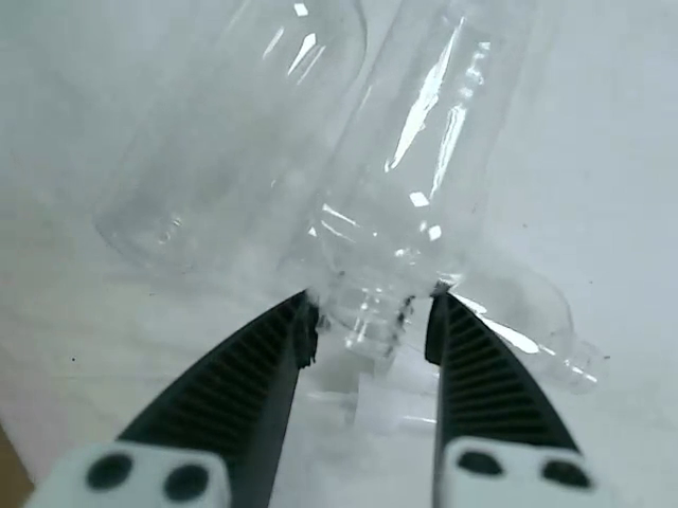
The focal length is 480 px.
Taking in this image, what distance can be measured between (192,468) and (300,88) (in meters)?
0.131

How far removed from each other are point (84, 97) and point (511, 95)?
0.151 meters

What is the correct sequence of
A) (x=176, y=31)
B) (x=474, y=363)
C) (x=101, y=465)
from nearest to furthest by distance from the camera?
(x=101, y=465)
(x=474, y=363)
(x=176, y=31)

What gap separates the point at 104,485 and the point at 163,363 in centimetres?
13.0

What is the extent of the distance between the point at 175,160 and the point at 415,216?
0.090 meters

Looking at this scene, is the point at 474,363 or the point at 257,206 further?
the point at 257,206

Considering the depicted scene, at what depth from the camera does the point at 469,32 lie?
16.3 centimetres

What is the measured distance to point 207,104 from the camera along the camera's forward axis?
0.170 metres

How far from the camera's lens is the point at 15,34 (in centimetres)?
16.6

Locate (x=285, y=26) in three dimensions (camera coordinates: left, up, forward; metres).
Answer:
(0.022, 0.077, 0.163)

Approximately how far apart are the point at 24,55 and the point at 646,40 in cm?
21.7

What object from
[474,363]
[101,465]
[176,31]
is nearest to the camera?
[101,465]

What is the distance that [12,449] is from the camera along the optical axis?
203mm

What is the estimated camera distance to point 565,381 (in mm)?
190

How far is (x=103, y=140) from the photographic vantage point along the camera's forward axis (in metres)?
0.174

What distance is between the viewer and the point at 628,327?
0.186 metres

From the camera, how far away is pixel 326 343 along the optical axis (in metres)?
0.189

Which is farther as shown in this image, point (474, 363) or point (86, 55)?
point (86, 55)

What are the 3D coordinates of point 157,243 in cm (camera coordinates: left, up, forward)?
(7.3, 0.4, 18.2)

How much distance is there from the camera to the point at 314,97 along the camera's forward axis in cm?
16.8

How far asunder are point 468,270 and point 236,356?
0.100 m

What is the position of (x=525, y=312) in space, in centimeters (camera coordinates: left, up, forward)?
(-6.8, -2.2, 18.3)

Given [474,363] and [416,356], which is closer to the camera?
[474,363]
